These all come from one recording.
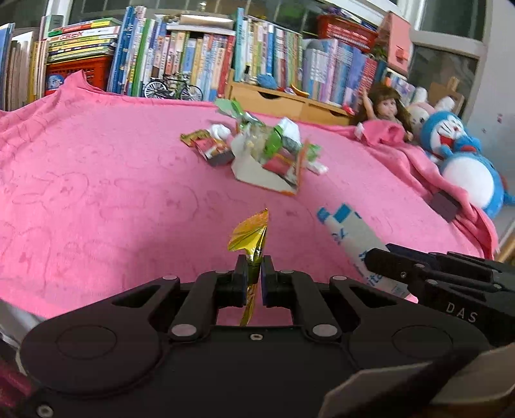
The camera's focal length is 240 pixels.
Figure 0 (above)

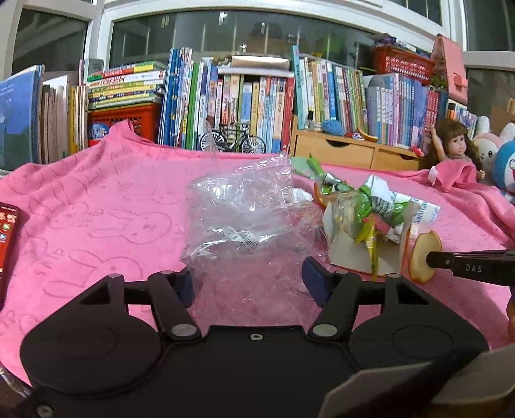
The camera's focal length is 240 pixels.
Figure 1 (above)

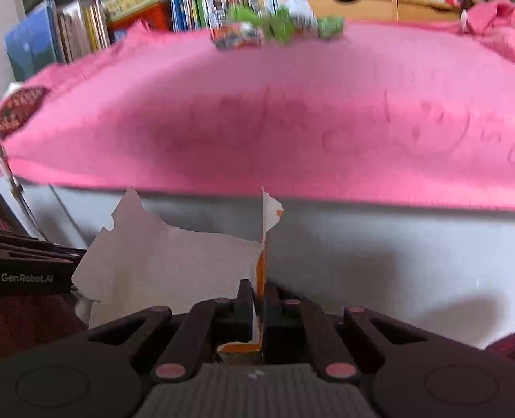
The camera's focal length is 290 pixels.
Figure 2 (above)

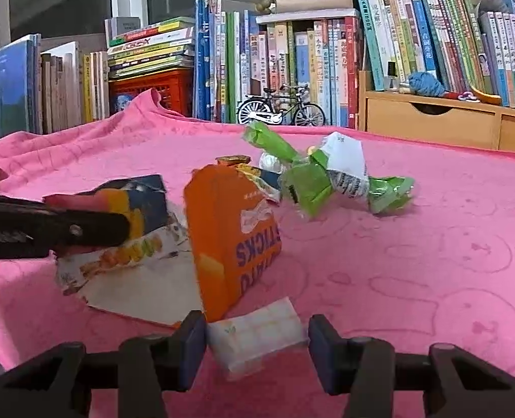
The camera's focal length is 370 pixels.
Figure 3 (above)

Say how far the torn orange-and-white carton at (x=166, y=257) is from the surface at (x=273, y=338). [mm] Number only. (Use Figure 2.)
106
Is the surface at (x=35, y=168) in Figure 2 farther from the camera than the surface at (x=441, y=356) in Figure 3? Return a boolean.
True
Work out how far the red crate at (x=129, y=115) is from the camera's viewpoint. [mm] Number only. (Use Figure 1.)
541
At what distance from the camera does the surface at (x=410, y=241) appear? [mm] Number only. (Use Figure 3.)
276
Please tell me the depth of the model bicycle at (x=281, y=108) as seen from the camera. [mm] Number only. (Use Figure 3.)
736
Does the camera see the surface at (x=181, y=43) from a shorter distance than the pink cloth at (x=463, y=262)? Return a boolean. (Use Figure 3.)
False
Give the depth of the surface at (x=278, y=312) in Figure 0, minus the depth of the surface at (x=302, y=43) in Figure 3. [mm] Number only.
-523
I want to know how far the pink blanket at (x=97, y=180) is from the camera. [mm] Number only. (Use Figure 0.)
246
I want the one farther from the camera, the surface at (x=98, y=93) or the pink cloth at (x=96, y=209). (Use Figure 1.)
surface at (x=98, y=93)
